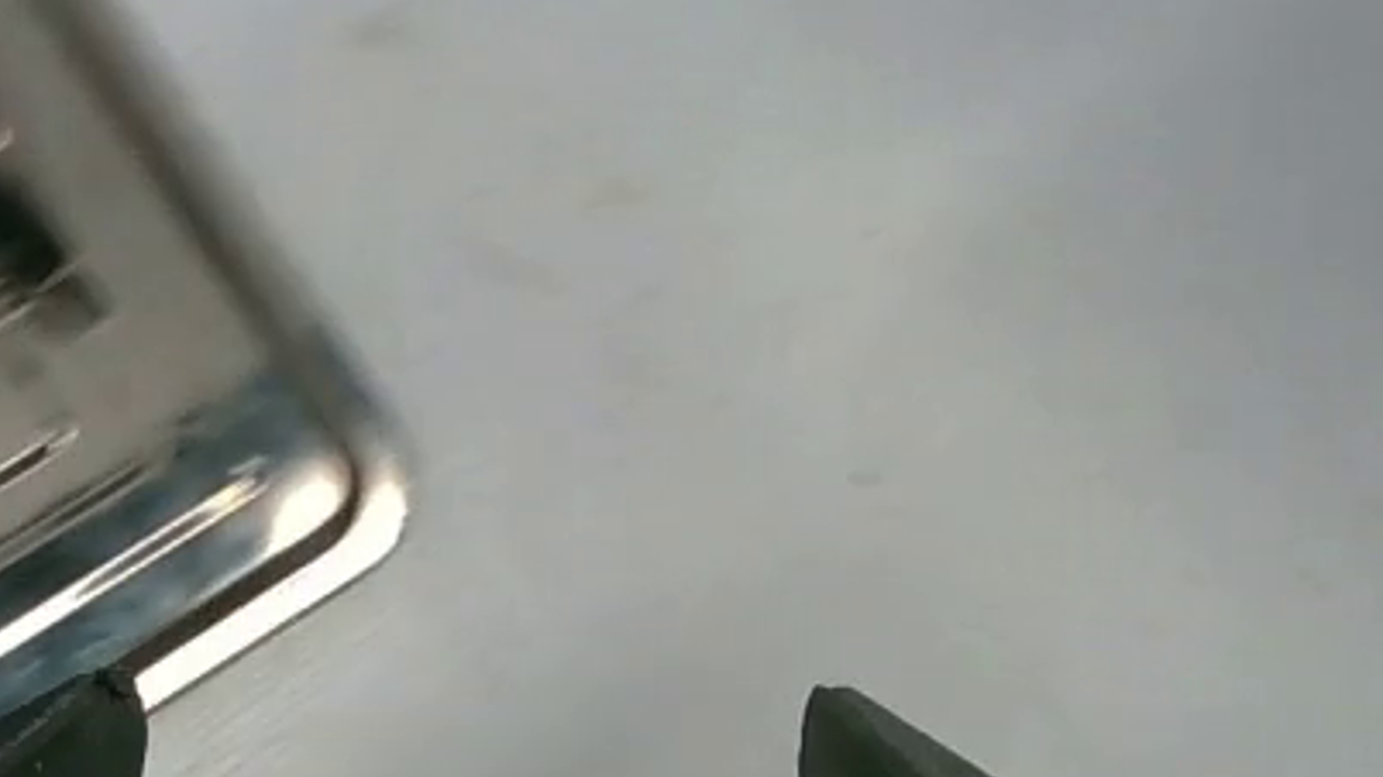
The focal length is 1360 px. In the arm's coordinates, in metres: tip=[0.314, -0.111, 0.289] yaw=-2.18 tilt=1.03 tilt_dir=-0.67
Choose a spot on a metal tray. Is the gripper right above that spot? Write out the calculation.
Metal tray: pixel (129, 489)
Where the gripper would land: (418, 739)
Offset right in the picture ≈ -0.092 m
Offset up in the picture ≈ 0.076 m
Picture right, in the arm's axes = (cos(yaw), sin(yaw)) = (cos(-2.18), sin(-2.18)) = (-0.572, -0.820)
Picture up, in the arm's axes = (-sin(yaw), cos(yaw)) = (0.820, -0.572)
Move = offset right · picture right + offset up · picture up = -0.092 · (-0.572, -0.820) + 0.076 · (0.820, -0.572) = (0.115, 0.032) m
Target = tip + move = (0.314, -0.111) + (0.115, 0.032) = (0.429, -0.079) m
Distance to move = √(0.115² + 0.032²) = 0.119 m
Lined up (within 0.02 m)? 0.119 ≥ 0.02, so no
